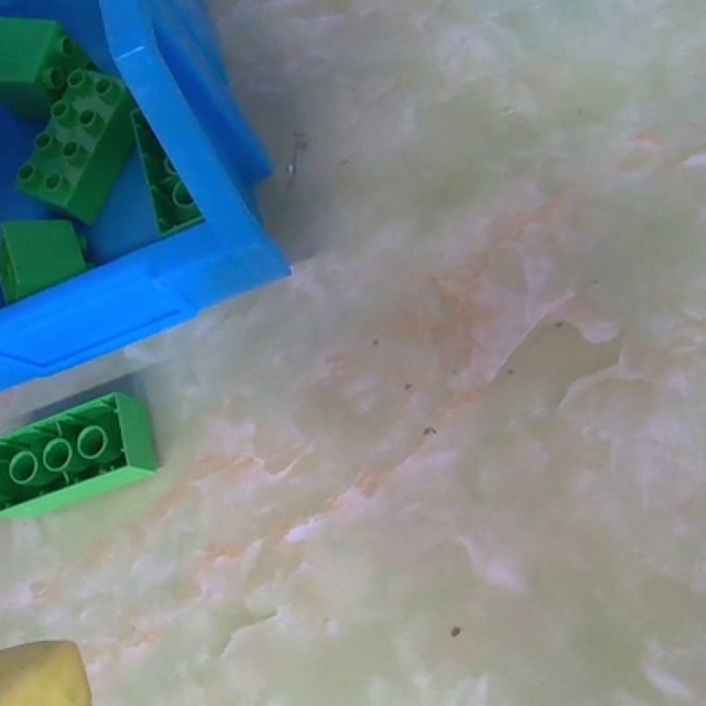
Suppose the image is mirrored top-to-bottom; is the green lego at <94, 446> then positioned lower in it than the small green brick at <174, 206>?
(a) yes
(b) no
b
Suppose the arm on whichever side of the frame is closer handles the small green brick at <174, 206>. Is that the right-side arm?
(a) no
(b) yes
a
